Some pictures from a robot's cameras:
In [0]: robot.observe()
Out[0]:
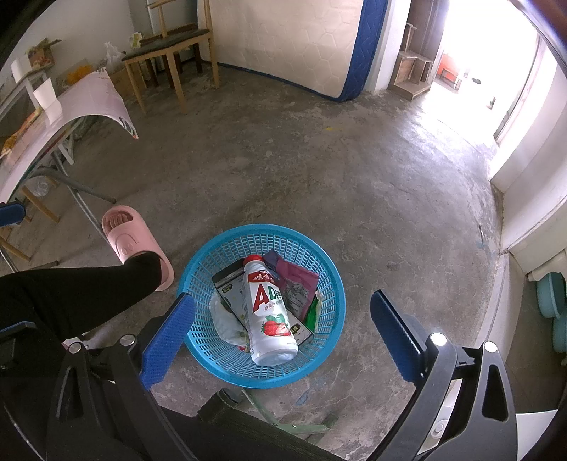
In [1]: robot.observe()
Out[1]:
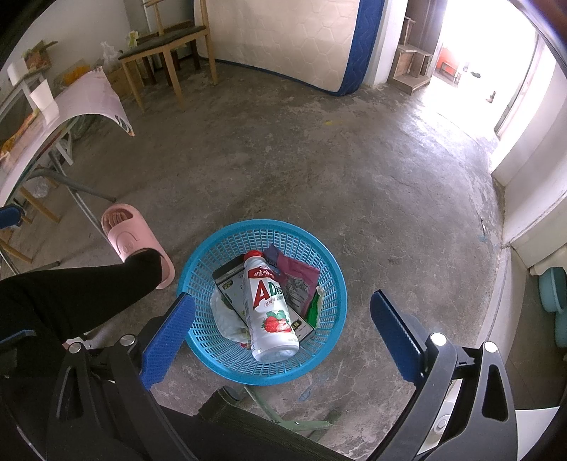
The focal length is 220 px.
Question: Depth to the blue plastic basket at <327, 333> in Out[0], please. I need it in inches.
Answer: around 11.8in

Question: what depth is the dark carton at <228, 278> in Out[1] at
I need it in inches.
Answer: around 15.9in

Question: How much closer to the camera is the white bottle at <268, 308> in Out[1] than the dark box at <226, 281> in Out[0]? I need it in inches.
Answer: 4.3in

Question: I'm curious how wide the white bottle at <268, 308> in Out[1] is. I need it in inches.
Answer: around 2.4in

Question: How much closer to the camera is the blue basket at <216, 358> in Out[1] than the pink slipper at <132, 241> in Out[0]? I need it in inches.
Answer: 6.2in

